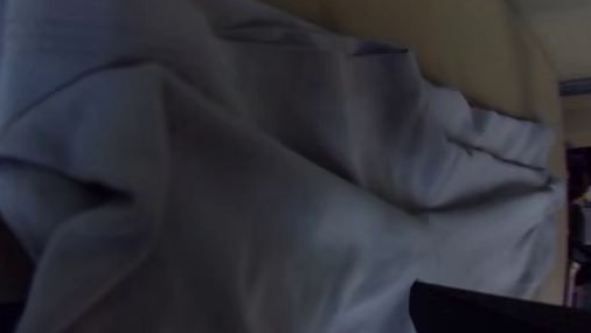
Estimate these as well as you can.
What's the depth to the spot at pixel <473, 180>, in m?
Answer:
0.244 m.
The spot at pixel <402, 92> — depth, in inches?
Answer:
7.3 in.
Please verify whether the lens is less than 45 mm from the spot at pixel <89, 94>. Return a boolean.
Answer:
False
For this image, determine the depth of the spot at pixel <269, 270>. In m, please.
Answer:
0.113 m.
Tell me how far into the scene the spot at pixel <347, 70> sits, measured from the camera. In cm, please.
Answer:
15.2 cm.
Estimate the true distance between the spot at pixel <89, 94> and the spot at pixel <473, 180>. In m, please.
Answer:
0.231 m.
